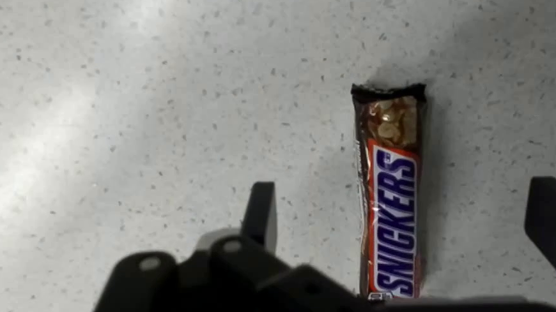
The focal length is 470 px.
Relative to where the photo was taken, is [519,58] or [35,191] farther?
[35,191]

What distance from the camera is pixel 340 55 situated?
0.22 metres

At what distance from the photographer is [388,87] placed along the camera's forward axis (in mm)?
219

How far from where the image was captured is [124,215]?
255 millimetres

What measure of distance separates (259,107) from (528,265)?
0.16 meters

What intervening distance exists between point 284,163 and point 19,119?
5.29 inches

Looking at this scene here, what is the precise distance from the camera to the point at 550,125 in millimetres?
215

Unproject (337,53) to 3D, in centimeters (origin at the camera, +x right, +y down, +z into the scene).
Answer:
(2.8, -4.8, 21.6)

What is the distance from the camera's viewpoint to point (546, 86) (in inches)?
8.28

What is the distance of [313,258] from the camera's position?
25.1cm

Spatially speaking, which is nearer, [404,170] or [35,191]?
[404,170]

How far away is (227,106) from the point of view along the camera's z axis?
0.23 meters

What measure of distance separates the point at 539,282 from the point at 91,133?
0.25 meters

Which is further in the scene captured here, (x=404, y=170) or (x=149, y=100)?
(x=149, y=100)

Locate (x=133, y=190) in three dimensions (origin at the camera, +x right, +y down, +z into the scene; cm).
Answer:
(-7.4, 1.8, 25.0)

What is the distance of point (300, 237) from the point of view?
0.25 metres

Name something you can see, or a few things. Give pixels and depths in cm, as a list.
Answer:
- packet (393, 194): 21.1 cm

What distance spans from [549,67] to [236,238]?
0.17 meters
